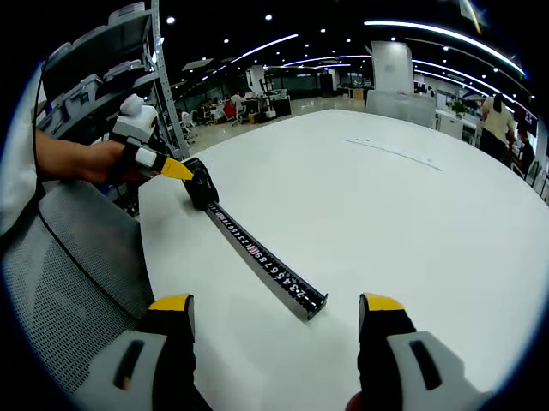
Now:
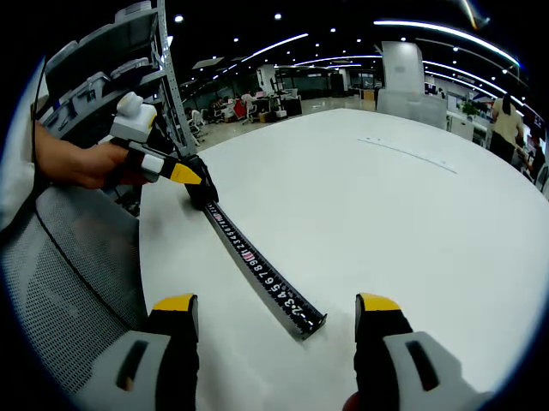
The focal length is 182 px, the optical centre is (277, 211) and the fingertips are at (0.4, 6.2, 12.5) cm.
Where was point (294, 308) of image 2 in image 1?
[298, 292]
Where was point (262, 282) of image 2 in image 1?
[268, 272]
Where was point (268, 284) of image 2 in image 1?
[273, 273]
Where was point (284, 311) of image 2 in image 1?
[290, 294]
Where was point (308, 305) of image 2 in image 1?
[310, 289]
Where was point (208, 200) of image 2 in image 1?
[210, 201]
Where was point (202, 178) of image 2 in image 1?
[202, 180]
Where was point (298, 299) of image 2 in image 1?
[302, 284]
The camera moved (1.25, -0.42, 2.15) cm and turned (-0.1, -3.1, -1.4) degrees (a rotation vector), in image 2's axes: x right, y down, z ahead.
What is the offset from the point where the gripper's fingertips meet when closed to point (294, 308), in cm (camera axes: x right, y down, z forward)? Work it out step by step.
Match in image 1: (298, 292)
Lens distortion: too large to triangulate
Estimated depth ~ 13.2 cm
Right of the camera ~ 1.4 cm
Down from the camera ~ 7.9 cm
From the fingertips = (right, down, depth) - fingertips = (1.4, 7.9, 13.2) - (0.4, 6.2, 12.5) = (1.0, 1.7, 0.7) cm
Between the fingers? maybe
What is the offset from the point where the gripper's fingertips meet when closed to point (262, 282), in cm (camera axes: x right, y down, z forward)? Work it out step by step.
Match in image 1: (268, 272)
Lens distortion: small
With the camera's turn undone = (268, 272) rotated by (0.1, 3.1, 1.4) degrees = (276, 271)
Disparity in x = 276 - 262 = 14 px
Pixels from centre = 276 - 277 = -1 px
Depth = (focal length * move right - pixels from centre * move ahead) / disparity = (182 * 1.25 - (-1) * 2.15) / 14 = (227.5 - (-2.15)) / 14 = 229.65 / 14 = 16.4 cm
Right of the camera ~ -1.4 cm
Down from the camera ~ 6.8 cm
From the fingertips = (right, down, depth) - fingertips = (-1.4, 6.8, 16.4) - (0.4, 6.2, 12.5) = (-1.8, 0.6, 3.9) cm
Between the fingers? no
